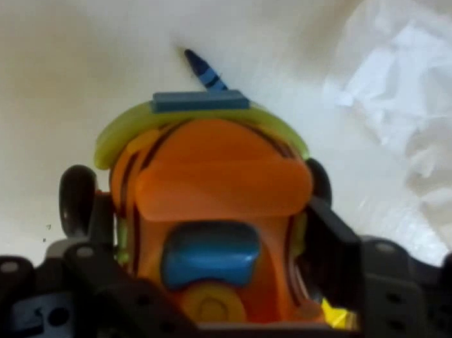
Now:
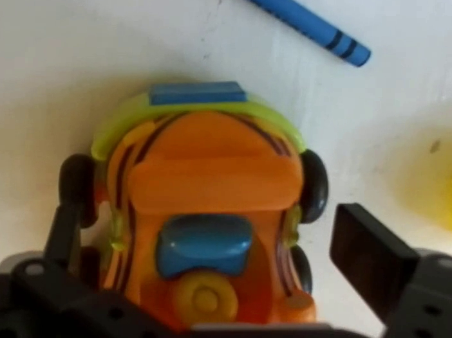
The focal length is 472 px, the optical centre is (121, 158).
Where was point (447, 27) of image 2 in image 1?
[352, 176]
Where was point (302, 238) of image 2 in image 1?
hidden
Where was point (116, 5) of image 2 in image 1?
[134, 84]
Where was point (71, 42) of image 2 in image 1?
[93, 98]
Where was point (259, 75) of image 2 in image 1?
hidden
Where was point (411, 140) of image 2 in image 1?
hidden
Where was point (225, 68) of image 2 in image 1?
hidden
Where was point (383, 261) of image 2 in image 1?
on the gripper
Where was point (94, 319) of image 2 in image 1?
on the gripper
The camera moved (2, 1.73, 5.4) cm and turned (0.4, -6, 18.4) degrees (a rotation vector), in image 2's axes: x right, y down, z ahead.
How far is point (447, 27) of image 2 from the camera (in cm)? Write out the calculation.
Match in image 1: (352, 176)
Lens distortion: small
Corrected for the turn = (352, 176) rotated by (-0.4, 6, -18.4) degrees = (410, 94)
Parallax in y = 94 - 27 = 67 px
Pixels from centre = 94 - 158 = -64 px
Depth = (focal length * move down - pixels from centre * move ahead) / parallax = (472 * 1.73 - (-64) * 5.4) / 67 = (816.56 - (-345.6)) / 67 = 1162.16 / 67 = 17.3 cm
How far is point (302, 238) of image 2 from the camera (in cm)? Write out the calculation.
Match in image 1: hidden, so can't triangulate
Depth by eye ~ 20.6 cm
